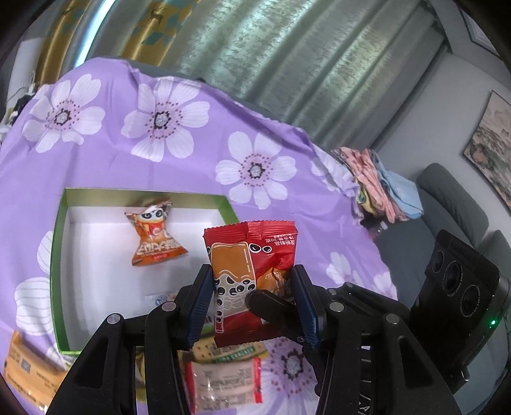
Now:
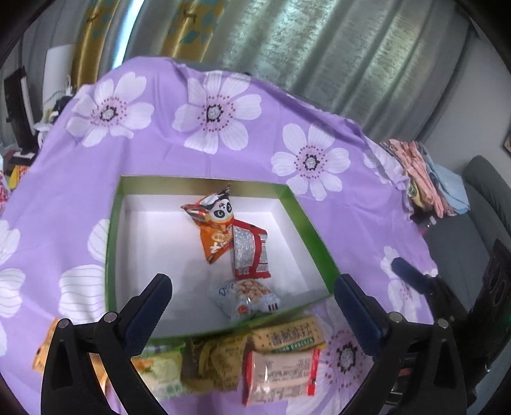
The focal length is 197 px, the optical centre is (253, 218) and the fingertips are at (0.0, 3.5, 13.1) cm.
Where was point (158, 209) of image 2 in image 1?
[101, 220]
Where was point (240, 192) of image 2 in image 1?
[180, 203]
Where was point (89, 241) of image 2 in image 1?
[38, 252]
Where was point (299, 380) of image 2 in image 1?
[243, 388]
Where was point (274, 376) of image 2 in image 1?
[216, 385]
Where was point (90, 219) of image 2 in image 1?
[39, 230]
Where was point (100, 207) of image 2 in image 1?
[47, 218]
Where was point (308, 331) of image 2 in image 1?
[248, 341]
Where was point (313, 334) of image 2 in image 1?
[254, 344]
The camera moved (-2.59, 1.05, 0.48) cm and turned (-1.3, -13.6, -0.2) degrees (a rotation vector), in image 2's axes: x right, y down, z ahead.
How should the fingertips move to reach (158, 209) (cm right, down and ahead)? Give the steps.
Same point in image 1: (101, 220)
Lens distortion: too large to triangulate
Depth by eye ~ 27.8 cm
Right of the camera ~ -14.6 cm
Down from the camera ~ -1.4 cm
Offset = (right, down, depth) - fingertips = (-14.6, -1.4, 27.8) - (0.0, 3.5, 13.1) = (-14.6, -4.9, 14.7) cm
Between the fingers? no
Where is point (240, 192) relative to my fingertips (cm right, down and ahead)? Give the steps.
Same point in image 1: (180, 203)
Lens distortion: too large to triangulate
Depth by eye ~ 31.2 cm
Right of the camera = (x - centre x) * depth / focal length = (240 - 253) * 31.2 / 197 = -2.1 cm
Down from the camera = (y - centre y) * depth / focal length = (192 - 218) * 31.2 / 197 = -4.1 cm
Offset = (right, down, depth) - fingertips = (-2.1, -4.1, 31.2) - (0.0, 3.5, 13.1) = (-2.1, -7.6, 18.1) cm
Between the fingers? no
